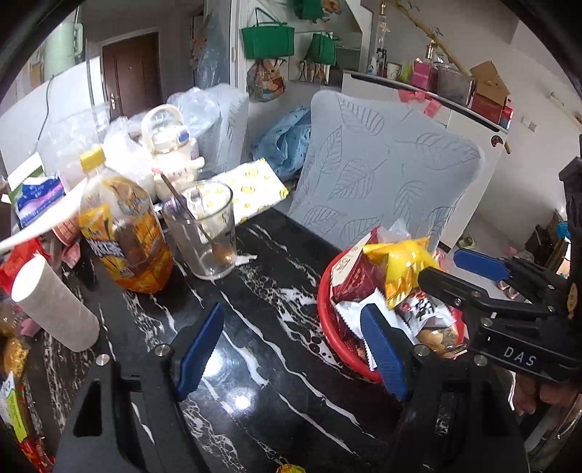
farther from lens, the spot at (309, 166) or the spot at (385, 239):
spot at (309, 166)
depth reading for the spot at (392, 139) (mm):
441
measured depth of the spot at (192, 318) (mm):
247
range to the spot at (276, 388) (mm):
197
